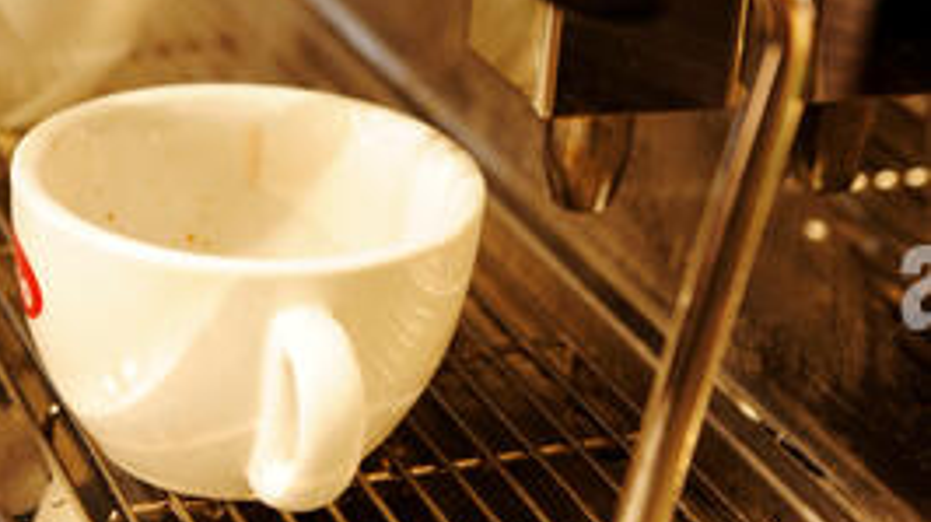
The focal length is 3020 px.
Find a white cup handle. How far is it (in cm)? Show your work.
Pixel: (306, 411)
Edge pixels: (302, 509), (313, 306)
Size in pixels = √((313 - 302)² + (509 - 306)²) = 203 px
True size ≈ 4.1 cm
Depth = focal length · true size / size in pixels = 3020 · 4.1 / 203 = 61.0 cm
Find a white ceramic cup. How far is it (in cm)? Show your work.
Pixel: (243, 278)
Edge pixels: (19, 264), (463, 296)
Size in pixels = √((463 - 19)² + (296 - 264)²) = 445 px
True size ≈ 9.3 cm
Depth = focal length · true size / size in pixels = 3020 · 9.3 / 445 = 63.1 cm
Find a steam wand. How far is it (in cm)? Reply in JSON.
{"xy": [715, 271], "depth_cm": 53.8}
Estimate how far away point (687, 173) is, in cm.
78.7
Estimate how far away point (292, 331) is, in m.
0.607
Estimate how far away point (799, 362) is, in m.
0.728
